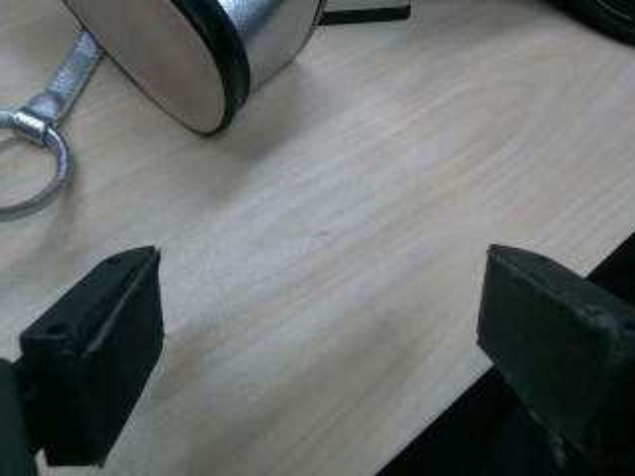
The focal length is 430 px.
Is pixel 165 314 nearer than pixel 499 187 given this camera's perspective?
Yes

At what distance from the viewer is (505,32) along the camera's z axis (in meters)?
0.19

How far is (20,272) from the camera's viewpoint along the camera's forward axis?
11.6 centimetres

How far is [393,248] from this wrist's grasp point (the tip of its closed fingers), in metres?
0.03

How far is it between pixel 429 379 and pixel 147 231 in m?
0.09

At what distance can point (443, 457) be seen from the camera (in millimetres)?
114

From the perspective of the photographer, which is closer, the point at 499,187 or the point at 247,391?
the point at 247,391

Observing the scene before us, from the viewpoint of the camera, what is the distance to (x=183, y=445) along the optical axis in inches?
4.09

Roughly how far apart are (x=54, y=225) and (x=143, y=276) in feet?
0.20

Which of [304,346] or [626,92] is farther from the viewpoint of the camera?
[626,92]

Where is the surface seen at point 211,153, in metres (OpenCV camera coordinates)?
(-0.036, -0.028, 0.143)

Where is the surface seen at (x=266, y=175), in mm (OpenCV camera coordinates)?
(-17, -21, 142)

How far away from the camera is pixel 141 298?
8.0 centimetres

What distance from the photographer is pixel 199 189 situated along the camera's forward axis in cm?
13.6

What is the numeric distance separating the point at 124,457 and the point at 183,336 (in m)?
0.03

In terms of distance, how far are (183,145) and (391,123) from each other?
7.5 centimetres

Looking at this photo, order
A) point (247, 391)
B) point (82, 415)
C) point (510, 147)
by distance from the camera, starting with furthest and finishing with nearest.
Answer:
point (510, 147) > point (247, 391) > point (82, 415)

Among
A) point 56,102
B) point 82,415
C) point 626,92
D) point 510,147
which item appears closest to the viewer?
point 82,415

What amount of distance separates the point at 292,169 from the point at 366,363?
6.7 centimetres

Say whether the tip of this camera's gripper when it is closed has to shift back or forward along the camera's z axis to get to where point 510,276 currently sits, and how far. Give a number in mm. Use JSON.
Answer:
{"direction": "back", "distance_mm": 32}

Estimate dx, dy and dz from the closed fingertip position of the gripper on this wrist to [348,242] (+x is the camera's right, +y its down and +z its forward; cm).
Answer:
(0.8, -0.6, 2.2)

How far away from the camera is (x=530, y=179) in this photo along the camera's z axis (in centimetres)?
15.9

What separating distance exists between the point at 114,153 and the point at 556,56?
185mm

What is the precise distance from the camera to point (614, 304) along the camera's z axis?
71 mm

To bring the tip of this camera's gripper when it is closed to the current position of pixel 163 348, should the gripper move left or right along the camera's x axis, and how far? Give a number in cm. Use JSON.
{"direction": "left", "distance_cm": 4.3}

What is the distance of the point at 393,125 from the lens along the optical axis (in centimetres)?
16.0

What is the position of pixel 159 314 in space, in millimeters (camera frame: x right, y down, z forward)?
(-34, 16, 90)
